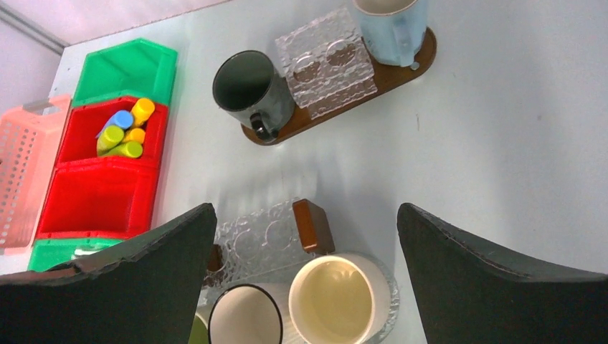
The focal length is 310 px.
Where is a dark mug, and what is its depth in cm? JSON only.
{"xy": [239, 73], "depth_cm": 43.2}
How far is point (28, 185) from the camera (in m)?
0.67
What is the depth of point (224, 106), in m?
0.40
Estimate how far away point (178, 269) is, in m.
0.11
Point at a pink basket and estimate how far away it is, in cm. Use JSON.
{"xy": [30, 129], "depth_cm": 68.0}
